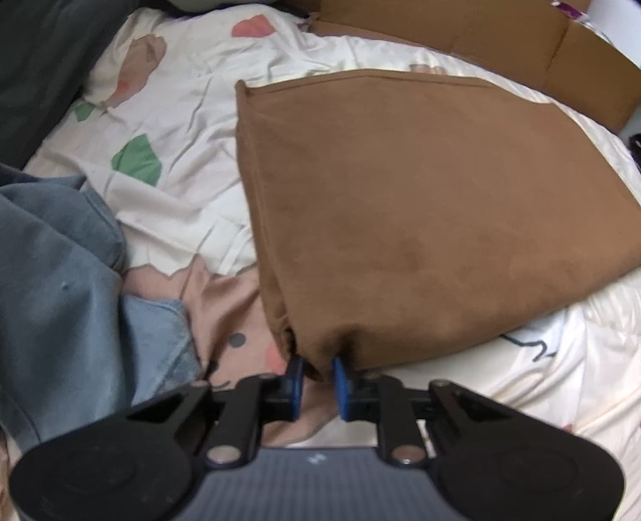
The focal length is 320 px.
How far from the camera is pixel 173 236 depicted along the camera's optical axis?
0.738 ft

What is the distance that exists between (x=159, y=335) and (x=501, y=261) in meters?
0.253

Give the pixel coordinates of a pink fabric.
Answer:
(226, 310)

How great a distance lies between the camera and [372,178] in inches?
10.12

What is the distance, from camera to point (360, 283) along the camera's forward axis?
0.198 m

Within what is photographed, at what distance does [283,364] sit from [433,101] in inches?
13.45

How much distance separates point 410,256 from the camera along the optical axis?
8.64 inches

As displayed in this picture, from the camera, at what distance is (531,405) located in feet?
0.554

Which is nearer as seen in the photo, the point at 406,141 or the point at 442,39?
the point at 406,141

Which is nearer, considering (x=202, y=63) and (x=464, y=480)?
(x=464, y=480)

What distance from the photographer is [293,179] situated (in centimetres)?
24.9

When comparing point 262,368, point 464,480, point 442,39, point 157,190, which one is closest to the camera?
point 464,480

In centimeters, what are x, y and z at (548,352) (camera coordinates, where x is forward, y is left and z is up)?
(18.6, -17.7, -6.6)

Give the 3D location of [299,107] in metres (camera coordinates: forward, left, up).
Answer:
(0.303, 0.021, 0.162)

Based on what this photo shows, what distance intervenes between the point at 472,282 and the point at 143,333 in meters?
0.228

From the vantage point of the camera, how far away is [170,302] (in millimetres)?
188

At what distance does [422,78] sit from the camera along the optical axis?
0.352 metres

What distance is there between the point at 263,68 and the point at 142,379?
0.366m
